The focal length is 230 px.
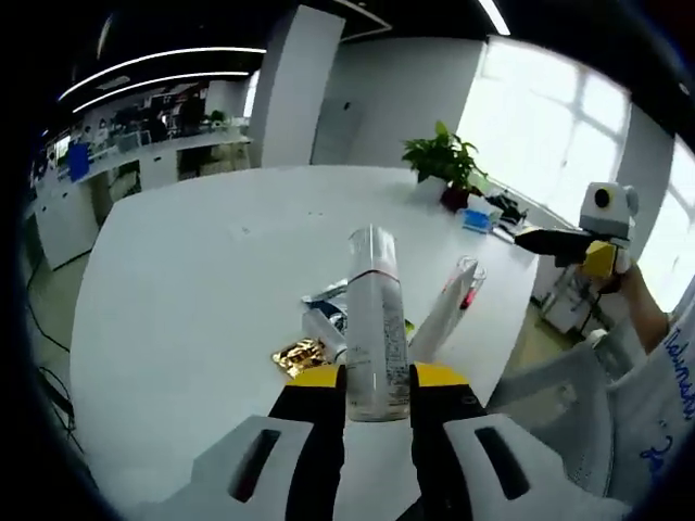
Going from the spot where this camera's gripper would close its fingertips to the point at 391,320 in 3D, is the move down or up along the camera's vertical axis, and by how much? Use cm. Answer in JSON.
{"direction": "up", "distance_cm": 2.2}

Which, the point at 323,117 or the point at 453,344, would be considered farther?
the point at 323,117

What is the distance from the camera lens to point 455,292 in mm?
190

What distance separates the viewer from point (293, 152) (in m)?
2.500

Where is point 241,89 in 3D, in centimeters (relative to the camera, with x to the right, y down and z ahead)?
(-290.3, -402.6, 341.7)

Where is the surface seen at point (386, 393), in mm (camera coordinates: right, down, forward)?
(8, 58, 95)

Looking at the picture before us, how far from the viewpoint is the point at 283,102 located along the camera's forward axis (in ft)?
6.388

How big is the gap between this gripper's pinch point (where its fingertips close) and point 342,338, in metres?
0.177

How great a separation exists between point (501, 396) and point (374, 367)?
1.050 ft

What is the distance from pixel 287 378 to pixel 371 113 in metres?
3.045

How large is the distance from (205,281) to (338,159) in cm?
311.1

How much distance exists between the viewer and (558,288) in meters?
1.634

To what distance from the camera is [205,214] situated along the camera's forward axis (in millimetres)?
504

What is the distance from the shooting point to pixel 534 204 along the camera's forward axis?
5.642 ft

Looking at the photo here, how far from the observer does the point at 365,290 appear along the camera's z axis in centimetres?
13.0

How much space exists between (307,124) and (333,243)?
8.503 ft

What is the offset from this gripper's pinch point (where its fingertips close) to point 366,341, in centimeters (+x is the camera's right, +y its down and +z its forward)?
(0.1, -1.3, -1.2)

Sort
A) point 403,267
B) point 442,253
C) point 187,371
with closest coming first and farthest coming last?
point 187,371 → point 403,267 → point 442,253

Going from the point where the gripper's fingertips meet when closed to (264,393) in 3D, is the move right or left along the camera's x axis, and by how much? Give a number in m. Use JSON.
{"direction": "left", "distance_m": 0.123}

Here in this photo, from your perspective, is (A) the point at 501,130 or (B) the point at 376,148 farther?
(B) the point at 376,148

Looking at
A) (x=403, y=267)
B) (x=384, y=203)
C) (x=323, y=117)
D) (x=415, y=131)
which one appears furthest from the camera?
(x=323, y=117)

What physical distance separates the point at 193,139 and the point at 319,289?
107.56 inches

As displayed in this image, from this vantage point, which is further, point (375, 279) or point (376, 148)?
point (376, 148)

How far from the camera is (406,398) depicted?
0.309 feet

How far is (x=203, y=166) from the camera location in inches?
85.29

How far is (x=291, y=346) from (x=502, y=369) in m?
0.348

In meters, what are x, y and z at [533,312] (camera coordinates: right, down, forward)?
(1.629, 0.446, 1.833)
